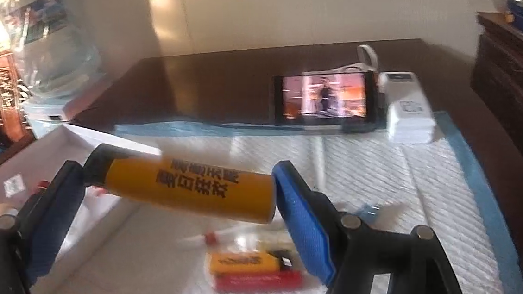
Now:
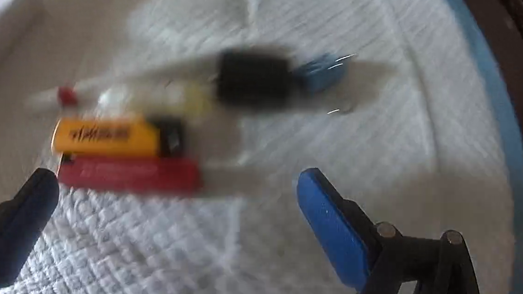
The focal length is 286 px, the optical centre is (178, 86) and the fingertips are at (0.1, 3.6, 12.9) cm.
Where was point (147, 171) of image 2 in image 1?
[272, 279]
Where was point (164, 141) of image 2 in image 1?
[281, 262]
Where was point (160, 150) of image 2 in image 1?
[279, 267]
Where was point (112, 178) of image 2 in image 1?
[250, 284]
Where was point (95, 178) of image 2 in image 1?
[239, 285]
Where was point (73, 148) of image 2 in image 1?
[224, 270]
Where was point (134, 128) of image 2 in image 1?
[262, 257]
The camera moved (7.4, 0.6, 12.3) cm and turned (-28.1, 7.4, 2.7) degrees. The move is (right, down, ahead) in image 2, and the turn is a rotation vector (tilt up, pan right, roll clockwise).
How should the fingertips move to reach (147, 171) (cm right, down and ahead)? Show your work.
In image 1: (272, 279)
Lens distortion: too large to triangulate
Depth ≈ 13.5 cm
Right of the camera = (x - centre x) * depth / focal length = (147 - 178) * 13.5 / 286 = -1.5 cm
Down from the camera = (y - centre y) * depth / focal length = (171 - 86) * 13.5 / 286 = 4.0 cm
Offset = (right, down, depth) - fingertips = (-1.5, 4.0, 13.5) - (0.1, 3.6, 12.9) = (-1.6, 0.4, 0.6) cm
Between the fingers? yes
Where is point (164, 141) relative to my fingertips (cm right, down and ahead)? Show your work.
In image 1: (281, 262)
Lens distortion: too large to triangulate
Depth ≈ 14.3 cm
Right of the camera = (x - centre x) * depth / focal length = (164 - 178) * 14.3 / 286 = -0.7 cm
Down from the camera = (y - centre y) * depth / focal length = (141 - 86) * 14.3 / 286 = 2.8 cm
Offset = (right, down, depth) - fingertips = (-0.7, 2.8, 14.3) - (0.1, 3.6, 12.9) = (-0.8, -0.8, 1.4) cm
Between the fingers? no
